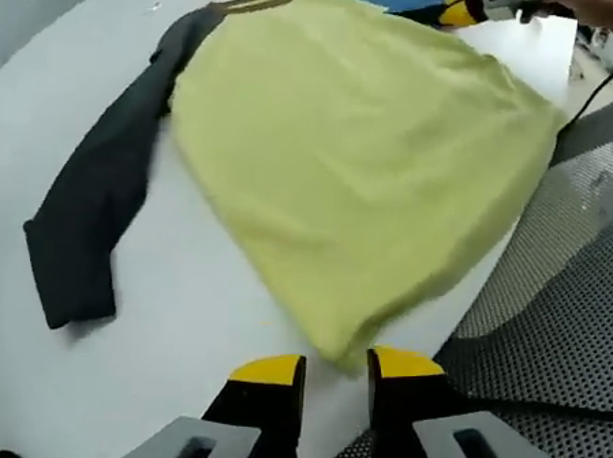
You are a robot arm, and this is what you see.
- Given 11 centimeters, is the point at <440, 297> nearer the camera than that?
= No.
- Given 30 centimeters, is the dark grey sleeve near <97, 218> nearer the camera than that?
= Yes.
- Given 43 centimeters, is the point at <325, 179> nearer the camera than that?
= Yes.
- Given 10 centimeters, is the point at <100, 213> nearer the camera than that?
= No.
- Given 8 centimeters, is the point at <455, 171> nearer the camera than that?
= No.
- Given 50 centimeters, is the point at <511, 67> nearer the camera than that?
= Yes.
